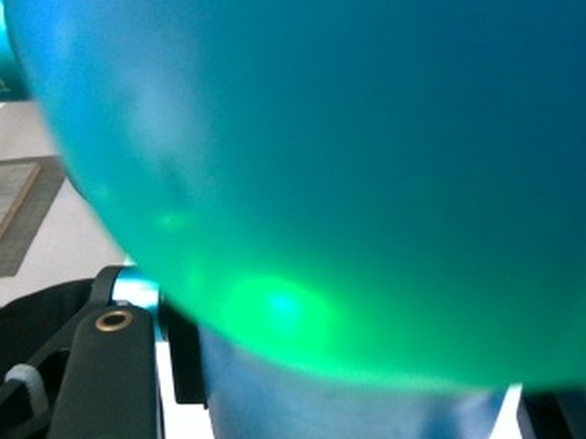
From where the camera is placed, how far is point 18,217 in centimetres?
126.4

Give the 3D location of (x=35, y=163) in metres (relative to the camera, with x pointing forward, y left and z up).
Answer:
(1.429, 0.901, 0.197)

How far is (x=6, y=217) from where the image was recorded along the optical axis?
48.51 inches

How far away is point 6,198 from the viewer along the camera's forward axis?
128.6cm

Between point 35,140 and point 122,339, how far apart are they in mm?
1817

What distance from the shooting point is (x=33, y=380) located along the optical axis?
7.2 centimetres

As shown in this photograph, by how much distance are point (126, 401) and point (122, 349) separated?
0.01 meters

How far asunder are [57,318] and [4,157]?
147.5 centimetres

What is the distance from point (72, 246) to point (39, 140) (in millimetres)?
658

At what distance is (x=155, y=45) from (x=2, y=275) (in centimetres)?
131.8

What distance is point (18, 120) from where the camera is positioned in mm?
1691

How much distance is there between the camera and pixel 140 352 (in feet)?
0.22

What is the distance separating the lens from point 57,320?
342 millimetres

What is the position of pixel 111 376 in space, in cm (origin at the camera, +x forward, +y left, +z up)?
(6.2, 2.8, -2.4)

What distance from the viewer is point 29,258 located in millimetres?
1144

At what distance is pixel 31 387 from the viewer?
7.1cm

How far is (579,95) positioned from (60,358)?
8.9cm

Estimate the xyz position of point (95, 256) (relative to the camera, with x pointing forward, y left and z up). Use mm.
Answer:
(1140, 546, -102)
